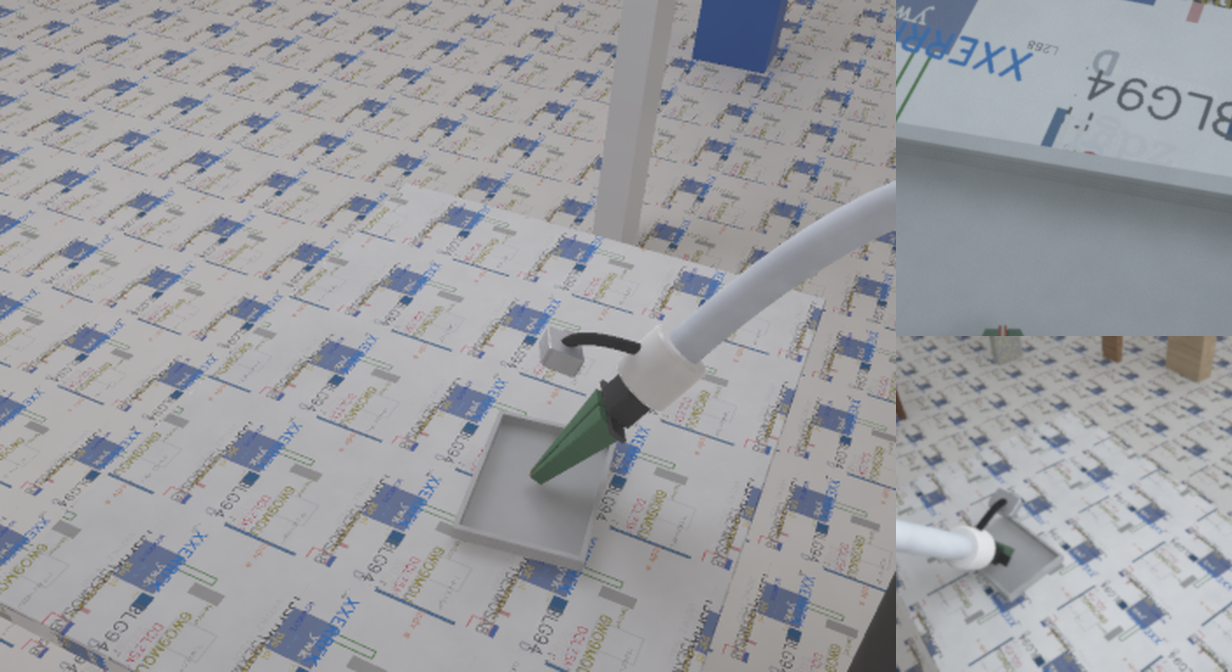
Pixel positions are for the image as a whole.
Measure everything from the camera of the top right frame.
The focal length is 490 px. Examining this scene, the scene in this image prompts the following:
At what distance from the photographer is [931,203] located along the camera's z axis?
17.4 centimetres

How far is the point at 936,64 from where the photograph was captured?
20.4cm

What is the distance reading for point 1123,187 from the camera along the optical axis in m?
0.17

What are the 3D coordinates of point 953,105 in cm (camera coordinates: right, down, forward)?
(-4.5, -2.5, 19.5)

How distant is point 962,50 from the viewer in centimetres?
20.6

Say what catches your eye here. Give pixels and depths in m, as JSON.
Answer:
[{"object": "tray", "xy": [1043, 248], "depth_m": 0.165}]

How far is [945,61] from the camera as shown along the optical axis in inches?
8.04

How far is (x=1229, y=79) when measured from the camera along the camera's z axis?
0.627ft

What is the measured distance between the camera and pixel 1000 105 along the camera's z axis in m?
0.19

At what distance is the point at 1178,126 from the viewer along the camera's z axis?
185mm
